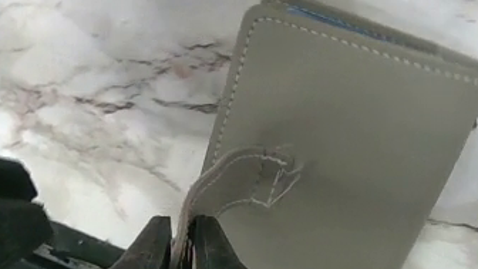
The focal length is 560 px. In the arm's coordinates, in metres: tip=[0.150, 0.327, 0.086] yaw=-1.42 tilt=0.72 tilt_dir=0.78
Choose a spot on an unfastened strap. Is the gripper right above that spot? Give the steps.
Unfastened strap: pixel (258, 175)
Spot straight below the gripper: (243, 184)
Error right in the picture ≈ 0.005 m
Error up in the picture ≈ 0.003 m
Picture right, in the arm's axes = (cos(yaw), sin(yaw)) = (cos(-1.42), sin(-1.42)) = (0.150, -0.989)
Picture up, in the arm's axes = (-sin(yaw), cos(yaw)) = (0.989, 0.150)
Move = error right × picture right + error up × picture up = 0.005 × (0.150, -0.989) + 0.003 × (0.989, 0.150) = (0.004, -0.004) m
Goal = tip + move = (0.150, 0.327) + (0.004, -0.004) = (0.154, 0.323) m
Length of the move = √(0.004² + (-0.004)²) = 0.006 m
Lined up (within 0.02 m)? 0.006 < 0.02, so yes
